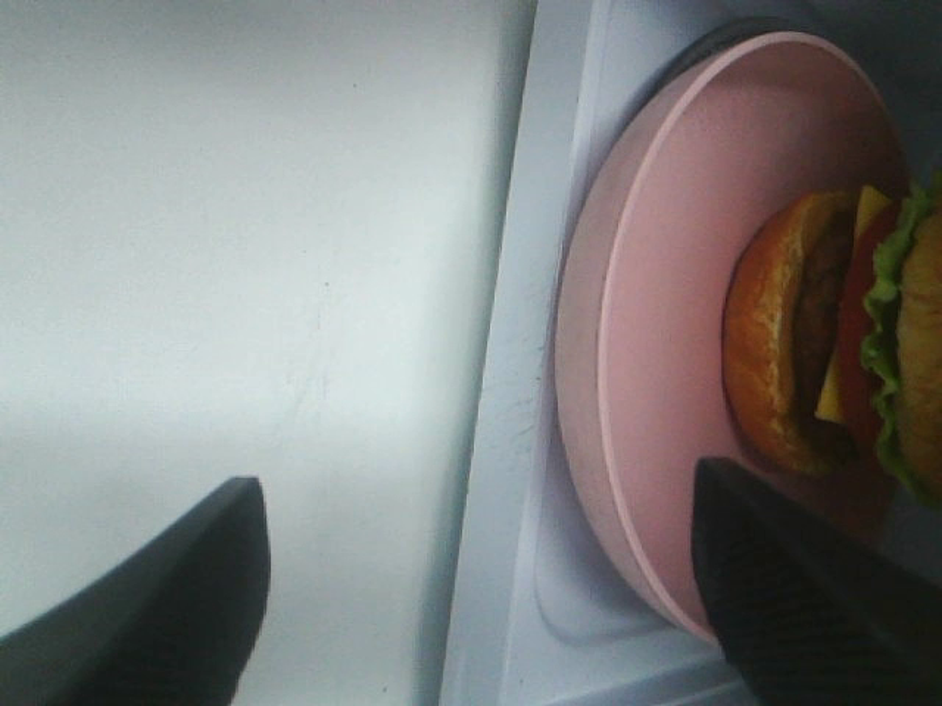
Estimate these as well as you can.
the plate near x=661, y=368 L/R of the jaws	Right
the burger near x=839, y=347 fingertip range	167 millimetres
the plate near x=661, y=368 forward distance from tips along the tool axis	133 millimetres
